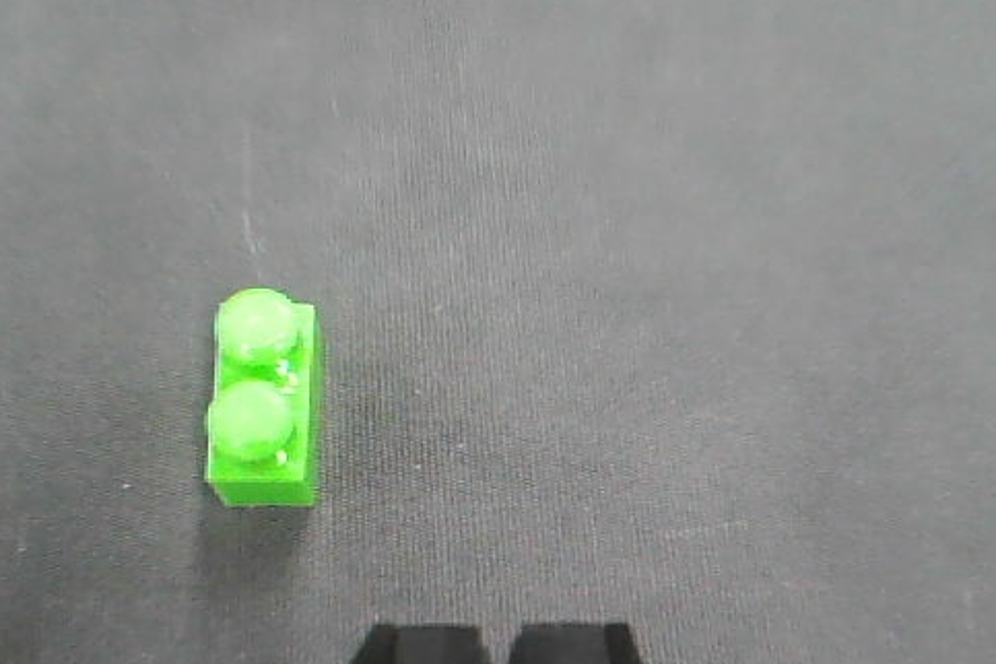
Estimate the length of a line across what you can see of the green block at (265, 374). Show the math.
Real size ~ 7.3 cm
Endpoints: (260, 505), (269, 288)
Apparent size = sqrt((269 - 260)**2 + (505 - 288)**2) = 217 px
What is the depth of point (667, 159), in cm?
41.3
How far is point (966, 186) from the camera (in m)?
0.420
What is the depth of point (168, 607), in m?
0.341
